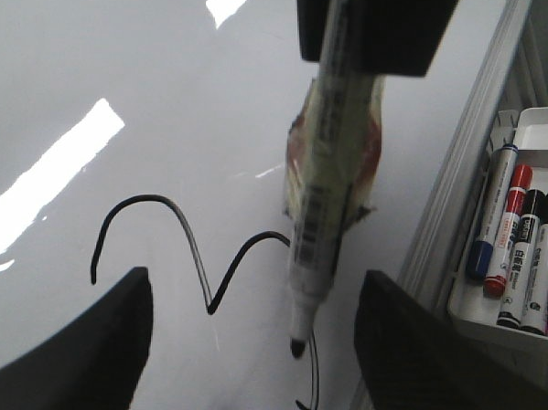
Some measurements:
<question>which way does the whiteboard at (x=198, y=85) need to move to get to the marker at (x=496, y=278)? left or right?</question>
<answer>right</answer>
<question>If the gripper were moved 10 centimetres forward, would its fingertips pass beyond the marker at (x=496, y=278)?</question>
<answer>no</answer>
<question>Does moving the marker at (x=496, y=278) to where the whiteboard at (x=198, y=85) is mean moving it farther from the camera or closer to the camera?</question>
<answer>closer</answer>
